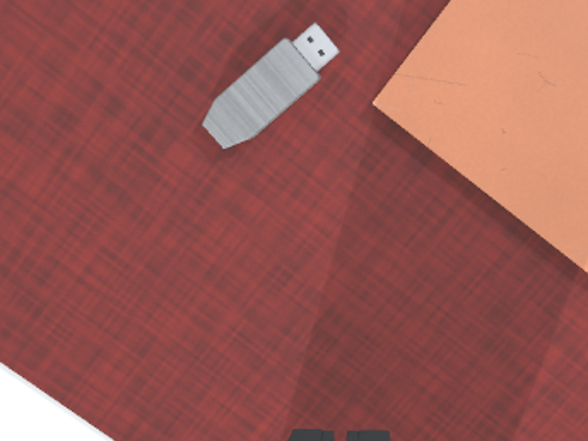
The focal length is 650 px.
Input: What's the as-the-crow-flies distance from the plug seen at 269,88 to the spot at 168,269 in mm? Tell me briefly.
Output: approx 51 mm
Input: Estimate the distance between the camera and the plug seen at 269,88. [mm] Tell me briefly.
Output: Approximately 144 mm.
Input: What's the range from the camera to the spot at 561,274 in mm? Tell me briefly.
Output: Approximately 148 mm.
